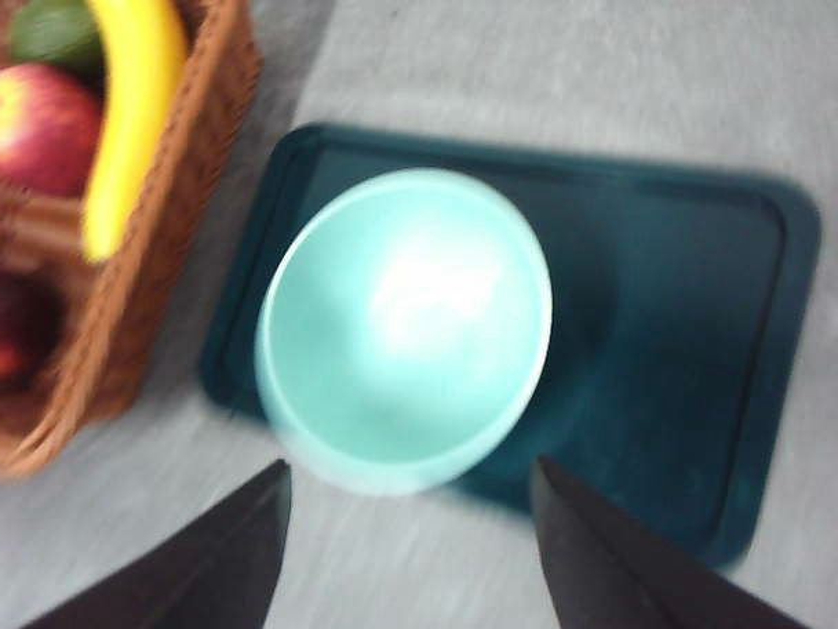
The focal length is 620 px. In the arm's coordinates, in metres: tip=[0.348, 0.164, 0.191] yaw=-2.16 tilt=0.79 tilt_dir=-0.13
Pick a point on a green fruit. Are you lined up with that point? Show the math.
Green fruit: pixel (57, 31)
Where the gripper would land, going straight down: (559, 509)
Error right in the image ≈ -0.240 m
Error up in the image ≈ 0.252 m
Image right, in the arm's axes = (cos(yaw), sin(yaw)) = (cos(-2.16), sin(-2.16)) = (-0.556, -0.831)
Image up, in the arm's axes = (-sin(yaw), cos(yaw)) = (0.831, -0.556)
Move = error right × image right + error up × image up = -0.240 × (-0.556, -0.831) + 0.252 × (0.831, -0.556) = (0.343, 0.059) m
Target = tip + move = (0.348, 0.164) + (0.343, 0.059) = (0.691, 0.223) m
Distance to move = √(0.343² + 0.059²) = 0.348 m
Lined up (within 0.02 m)? 0.348 ≥ 0.02, so no
